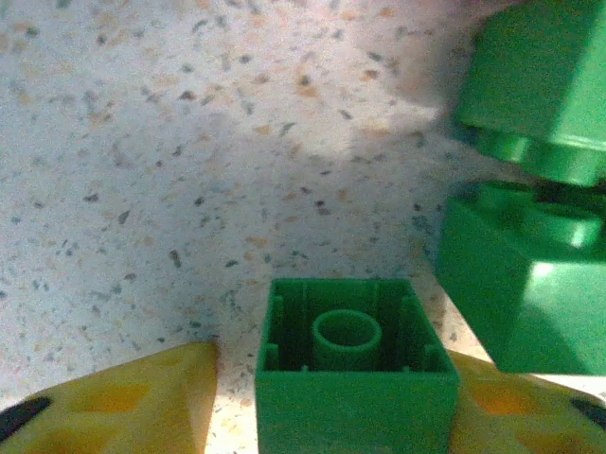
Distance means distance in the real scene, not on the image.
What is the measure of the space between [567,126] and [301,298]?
0.187 feet

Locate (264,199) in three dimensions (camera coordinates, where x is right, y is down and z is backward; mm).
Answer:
(-8, -6, -79)

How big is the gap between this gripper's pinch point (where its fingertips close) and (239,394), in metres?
0.02

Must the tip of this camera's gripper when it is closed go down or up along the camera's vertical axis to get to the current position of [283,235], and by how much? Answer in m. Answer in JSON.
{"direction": "up", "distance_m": 0.032}

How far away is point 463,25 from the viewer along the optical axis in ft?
0.22

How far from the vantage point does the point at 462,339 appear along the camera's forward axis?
9.0cm

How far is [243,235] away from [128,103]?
3.5 cm

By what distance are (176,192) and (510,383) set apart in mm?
76

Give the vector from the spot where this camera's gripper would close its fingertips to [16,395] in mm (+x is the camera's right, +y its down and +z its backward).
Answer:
(-78, 11, -5)

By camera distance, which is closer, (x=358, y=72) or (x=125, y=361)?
(x=358, y=72)

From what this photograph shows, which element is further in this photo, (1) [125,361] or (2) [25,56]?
(1) [125,361]

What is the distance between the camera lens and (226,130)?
0.07m

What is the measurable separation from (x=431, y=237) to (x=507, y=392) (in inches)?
1.30

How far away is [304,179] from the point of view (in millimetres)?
77

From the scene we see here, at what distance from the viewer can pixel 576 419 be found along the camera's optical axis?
0.186 feet

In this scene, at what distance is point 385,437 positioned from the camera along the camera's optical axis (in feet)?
0.20

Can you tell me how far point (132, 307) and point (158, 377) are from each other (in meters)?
0.02

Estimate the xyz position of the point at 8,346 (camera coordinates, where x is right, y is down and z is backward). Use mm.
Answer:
(-75, 31, -93)

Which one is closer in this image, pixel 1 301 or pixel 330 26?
pixel 330 26

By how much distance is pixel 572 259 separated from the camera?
0.05 meters

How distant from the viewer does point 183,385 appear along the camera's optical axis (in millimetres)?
70

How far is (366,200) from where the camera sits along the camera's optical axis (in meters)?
0.08

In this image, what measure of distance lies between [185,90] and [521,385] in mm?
84

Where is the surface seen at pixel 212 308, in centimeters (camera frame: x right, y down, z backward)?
(-2.2, 2.0, -8.8)

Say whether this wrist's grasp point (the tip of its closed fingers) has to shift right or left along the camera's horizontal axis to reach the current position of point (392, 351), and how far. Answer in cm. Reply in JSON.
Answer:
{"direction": "right", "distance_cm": 1.9}
